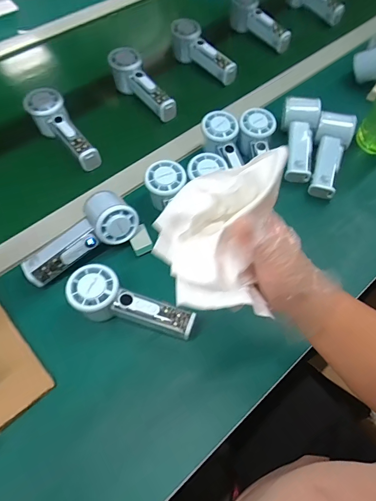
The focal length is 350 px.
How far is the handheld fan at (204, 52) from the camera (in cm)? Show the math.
Endpoints: (171, 23), (229, 85)
Physical span ≈ 16.3 cm
Span in pixels = √((229 − 171)² + (85 − 23)²) = 85 px
Distance = focal length × physical span / span in pixels = 350 × 16.3 / 85 = 67.1 cm
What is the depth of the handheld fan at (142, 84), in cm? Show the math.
Endpoints: (112, 50), (167, 122)
Physical span ≈ 16.2 cm
Span in pixels = √((167 − 112)² + (122 − 50)²) = 91 px
Distance = focal length × physical span / span in pixels = 350 × 16.2 / 91 = 62.3 cm
